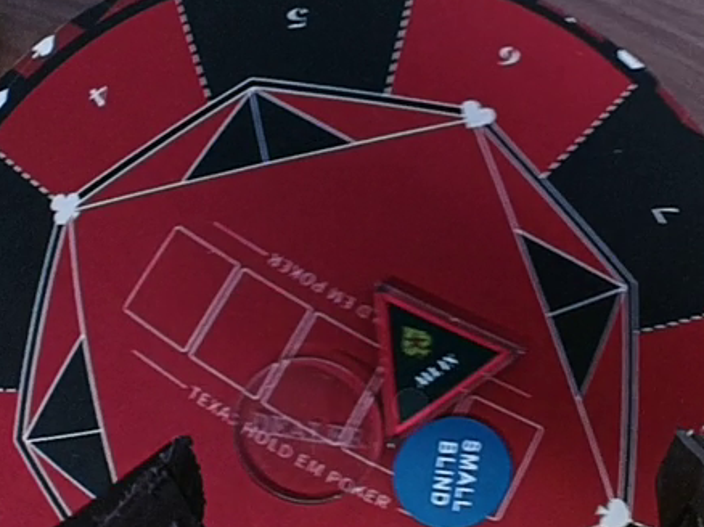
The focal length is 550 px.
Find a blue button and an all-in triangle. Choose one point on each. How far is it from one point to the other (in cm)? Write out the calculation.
Blue button: at (454, 468), depth: about 20.4 cm
All-in triangle: at (436, 355), depth: about 22.0 cm
Gap across the image: about 4.6 cm
Depth gap = 22.0 - 20.4 = 1.6 cm
Distance = sqrt(gap across the image^2 + depth gap^2) = sqrt(4.6^2 + 1.6^2) = 4.9 cm
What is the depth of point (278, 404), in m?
0.206
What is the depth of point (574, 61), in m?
0.294
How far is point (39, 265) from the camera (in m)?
0.209
